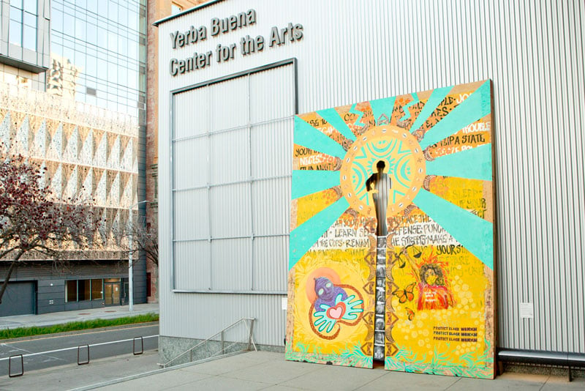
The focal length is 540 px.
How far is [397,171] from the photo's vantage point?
14312 mm

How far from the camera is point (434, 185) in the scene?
44.7 ft

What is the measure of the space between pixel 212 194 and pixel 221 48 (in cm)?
525

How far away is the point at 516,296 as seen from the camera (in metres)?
12.7

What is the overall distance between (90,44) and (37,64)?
25.1ft

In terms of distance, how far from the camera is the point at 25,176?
29.2 metres

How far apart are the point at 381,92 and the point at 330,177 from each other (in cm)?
282

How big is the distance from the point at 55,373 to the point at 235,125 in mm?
11266

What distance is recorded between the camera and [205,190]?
19.4 meters

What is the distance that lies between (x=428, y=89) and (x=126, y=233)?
3378cm

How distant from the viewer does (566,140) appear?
1247 cm

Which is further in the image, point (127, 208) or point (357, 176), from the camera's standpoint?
point (127, 208)

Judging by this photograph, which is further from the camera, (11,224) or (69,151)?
(69,151)

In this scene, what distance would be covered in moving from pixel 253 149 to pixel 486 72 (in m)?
7.86

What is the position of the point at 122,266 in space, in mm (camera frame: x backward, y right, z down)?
(-52125, -16402, 6878)

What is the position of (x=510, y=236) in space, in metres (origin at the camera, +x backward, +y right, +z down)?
(-12.88, 5.19, 0.99)

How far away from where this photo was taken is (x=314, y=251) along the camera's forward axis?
608 inches

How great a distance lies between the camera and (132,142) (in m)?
53.9

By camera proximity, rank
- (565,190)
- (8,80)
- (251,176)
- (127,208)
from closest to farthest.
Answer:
(565,190) → (251,176) → (8,80) → (127,208)

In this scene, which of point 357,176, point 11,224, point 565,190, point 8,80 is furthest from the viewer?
point 8,80

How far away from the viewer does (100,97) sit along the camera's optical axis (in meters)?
52.0

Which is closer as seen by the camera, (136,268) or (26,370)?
(26,370)

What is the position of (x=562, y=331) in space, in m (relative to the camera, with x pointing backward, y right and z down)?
(-12.10, 6.05, 3.04)
